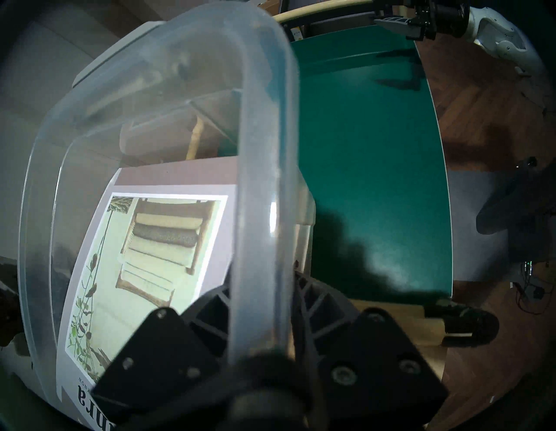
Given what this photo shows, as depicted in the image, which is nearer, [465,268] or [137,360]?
[137,360]

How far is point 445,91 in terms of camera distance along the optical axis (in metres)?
1.172

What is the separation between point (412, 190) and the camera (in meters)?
0.408

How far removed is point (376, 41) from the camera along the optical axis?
52.4 centimetres

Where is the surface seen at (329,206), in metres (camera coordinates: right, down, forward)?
(0.119, -0.022, 0.476)

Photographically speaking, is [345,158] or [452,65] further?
[452,65]

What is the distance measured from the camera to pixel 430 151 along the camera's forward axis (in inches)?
16.10

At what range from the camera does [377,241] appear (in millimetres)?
416

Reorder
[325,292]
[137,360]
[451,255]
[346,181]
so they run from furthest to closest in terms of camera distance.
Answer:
[346,181]
[451,255]
[325,292]
[137,360]

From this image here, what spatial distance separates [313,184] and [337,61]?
393mm

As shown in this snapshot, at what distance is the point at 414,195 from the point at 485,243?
0.922 metres

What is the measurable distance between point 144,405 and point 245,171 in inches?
2.90

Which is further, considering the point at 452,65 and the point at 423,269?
the point at 452,65

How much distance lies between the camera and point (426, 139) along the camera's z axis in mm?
418

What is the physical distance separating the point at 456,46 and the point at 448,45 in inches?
2.75

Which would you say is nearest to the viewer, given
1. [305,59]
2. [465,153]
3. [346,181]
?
[346,181]

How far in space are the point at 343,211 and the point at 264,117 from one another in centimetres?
41.3

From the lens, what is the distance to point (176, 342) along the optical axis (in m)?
0.061

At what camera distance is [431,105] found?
0.427 m

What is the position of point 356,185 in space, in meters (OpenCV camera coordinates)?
(0.178, -0.068, 0.461)

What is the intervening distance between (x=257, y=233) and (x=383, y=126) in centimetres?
51.6

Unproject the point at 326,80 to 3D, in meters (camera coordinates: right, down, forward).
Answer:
(0.139, -0.386, 0.560)

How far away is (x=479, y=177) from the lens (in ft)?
3.131
